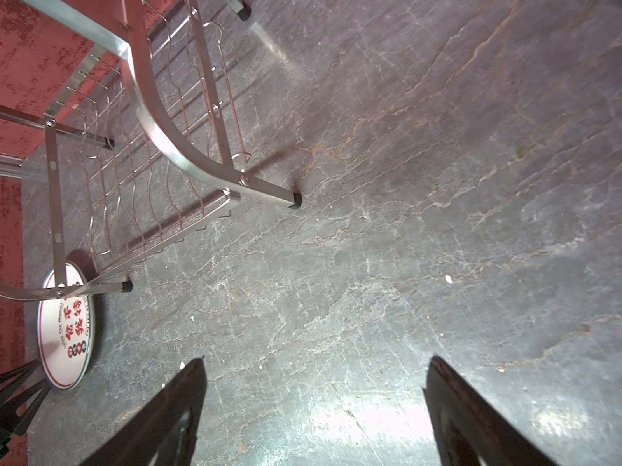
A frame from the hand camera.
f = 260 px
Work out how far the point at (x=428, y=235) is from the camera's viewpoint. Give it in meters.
0.211 m
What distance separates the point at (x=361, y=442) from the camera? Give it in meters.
0.229 m
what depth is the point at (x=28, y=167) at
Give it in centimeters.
62.1 cm
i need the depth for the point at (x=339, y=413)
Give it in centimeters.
23.9 cm
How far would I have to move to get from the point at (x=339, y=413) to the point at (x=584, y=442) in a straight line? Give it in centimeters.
16.6 cm
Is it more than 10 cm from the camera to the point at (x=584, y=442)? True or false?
true
